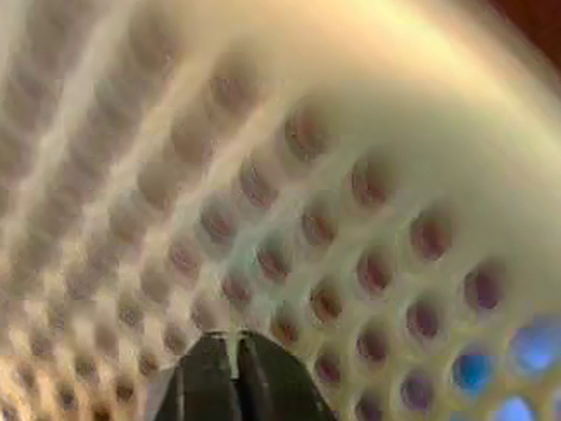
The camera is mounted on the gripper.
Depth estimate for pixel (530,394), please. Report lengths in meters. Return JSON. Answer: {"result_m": 0.136}
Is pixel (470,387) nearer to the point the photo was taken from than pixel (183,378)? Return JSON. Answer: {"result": false}
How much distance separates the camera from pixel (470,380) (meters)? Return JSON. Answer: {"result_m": 0.143}
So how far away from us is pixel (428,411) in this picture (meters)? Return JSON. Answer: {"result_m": 0.149}
